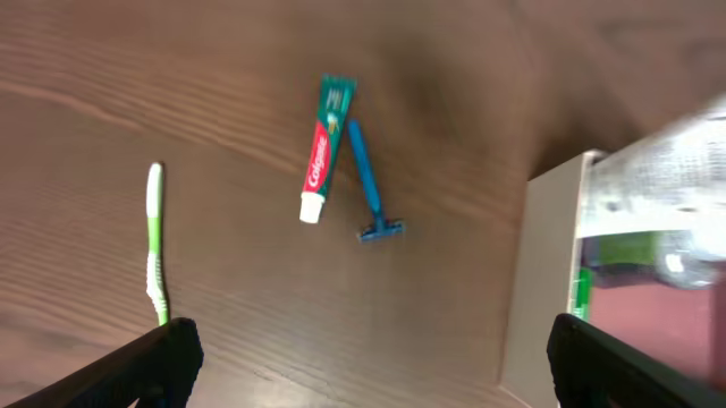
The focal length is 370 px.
- Give the depth of the container wall at 545,282 relative to the camera. Use millimeters. Roughly is fine.
- About 281 mm
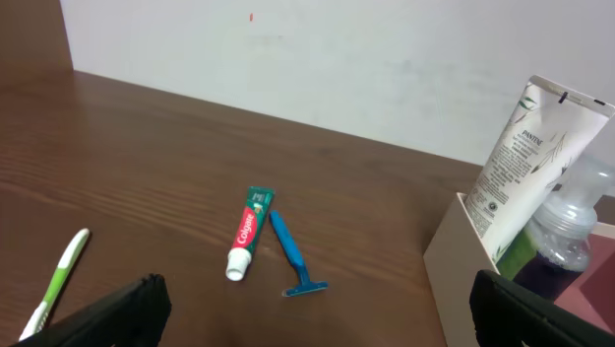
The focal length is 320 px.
- Give the depth of the bottle at 565,234 relative to the camera. Use millimeters. Roughly is fine.
- About 249 mm
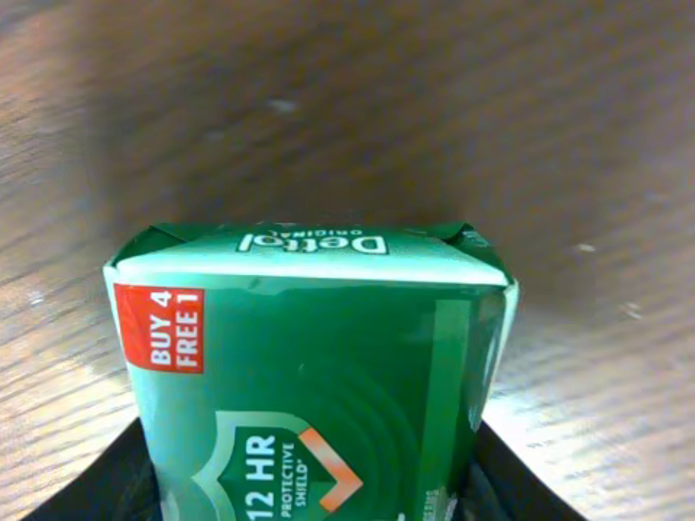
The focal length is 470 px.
- Give the depth of the green Dettol soap box at 317,378 relative to the camera. Use millimeters. Roughly is fine.
- About 62 mm
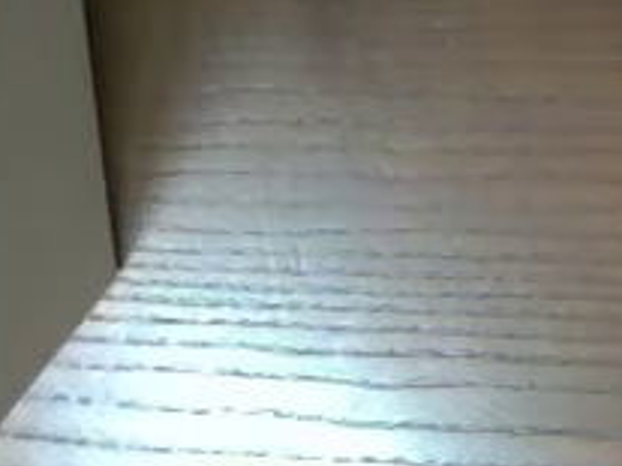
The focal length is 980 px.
- Give the depth of the point at 199,326 relative to the camera. Use millimeters. Roughly is fine.
- About 200 mm
